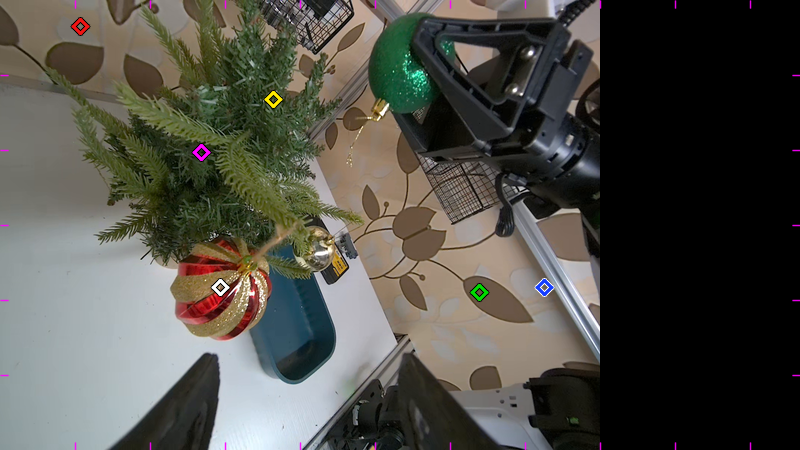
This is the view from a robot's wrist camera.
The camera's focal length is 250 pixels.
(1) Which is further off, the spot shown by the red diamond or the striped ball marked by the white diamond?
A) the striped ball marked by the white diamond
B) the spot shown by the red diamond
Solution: B
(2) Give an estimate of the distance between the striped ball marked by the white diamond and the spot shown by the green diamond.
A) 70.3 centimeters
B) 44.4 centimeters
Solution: A
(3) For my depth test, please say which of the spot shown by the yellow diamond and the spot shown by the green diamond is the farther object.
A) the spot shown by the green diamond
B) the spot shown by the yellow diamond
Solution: A
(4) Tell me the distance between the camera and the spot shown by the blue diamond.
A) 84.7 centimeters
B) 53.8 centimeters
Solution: B
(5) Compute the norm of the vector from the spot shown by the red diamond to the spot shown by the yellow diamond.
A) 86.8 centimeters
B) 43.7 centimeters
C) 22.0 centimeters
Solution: B
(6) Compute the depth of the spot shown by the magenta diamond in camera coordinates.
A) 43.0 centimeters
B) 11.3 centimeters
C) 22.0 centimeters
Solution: C
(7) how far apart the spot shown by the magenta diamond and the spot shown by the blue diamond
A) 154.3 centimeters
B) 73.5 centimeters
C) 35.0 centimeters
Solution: B
